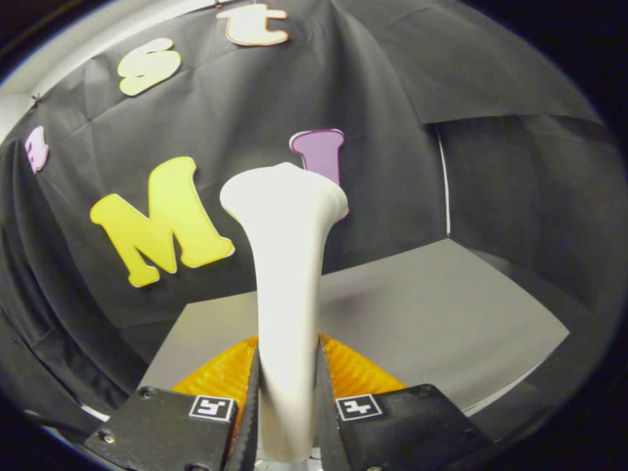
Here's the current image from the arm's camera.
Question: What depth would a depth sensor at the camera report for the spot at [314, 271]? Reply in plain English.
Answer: 13.8 cm.

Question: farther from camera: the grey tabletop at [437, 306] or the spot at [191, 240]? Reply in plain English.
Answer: The spot at [191, 240].

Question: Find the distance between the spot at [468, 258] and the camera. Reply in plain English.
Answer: Around 32.9 cm.

